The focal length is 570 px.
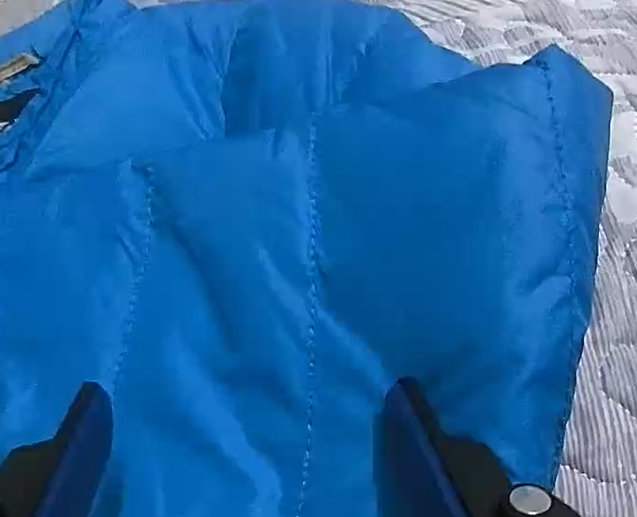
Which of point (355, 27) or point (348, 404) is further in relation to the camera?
point (355, 27)

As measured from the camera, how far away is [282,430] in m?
0.136

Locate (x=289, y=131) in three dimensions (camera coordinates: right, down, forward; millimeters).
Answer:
(-8, -37, 163)

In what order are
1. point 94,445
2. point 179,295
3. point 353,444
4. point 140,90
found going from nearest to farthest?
1. point 94,445
2. point 353,444
3. point 179,295
4. point 140,90

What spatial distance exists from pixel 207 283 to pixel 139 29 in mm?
140

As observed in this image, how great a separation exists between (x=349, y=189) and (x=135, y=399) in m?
0.083

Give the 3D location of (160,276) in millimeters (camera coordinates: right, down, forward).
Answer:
(-47, 6, 165)

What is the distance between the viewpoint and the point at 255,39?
19.3cm

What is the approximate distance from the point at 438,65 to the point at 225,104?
0.254 ft

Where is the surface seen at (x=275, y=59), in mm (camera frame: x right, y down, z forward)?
(-13, -67, 184)

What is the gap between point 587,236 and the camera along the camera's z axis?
0.129m

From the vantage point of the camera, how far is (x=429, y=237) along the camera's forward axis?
13.4 centimetres

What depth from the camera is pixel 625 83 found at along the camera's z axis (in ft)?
0.578

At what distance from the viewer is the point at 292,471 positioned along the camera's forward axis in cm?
13.0

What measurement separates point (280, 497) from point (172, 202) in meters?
0.094

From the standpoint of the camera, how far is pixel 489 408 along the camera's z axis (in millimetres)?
117

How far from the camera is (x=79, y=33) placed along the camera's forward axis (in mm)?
240

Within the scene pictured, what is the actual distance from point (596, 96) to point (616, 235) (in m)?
0.044

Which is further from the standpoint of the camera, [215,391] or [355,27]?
[355,27]

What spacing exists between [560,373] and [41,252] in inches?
6.61

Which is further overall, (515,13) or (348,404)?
(515,13)

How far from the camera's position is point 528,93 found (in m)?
0.135

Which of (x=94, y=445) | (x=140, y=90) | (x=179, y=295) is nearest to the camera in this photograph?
(x=94, y=445)
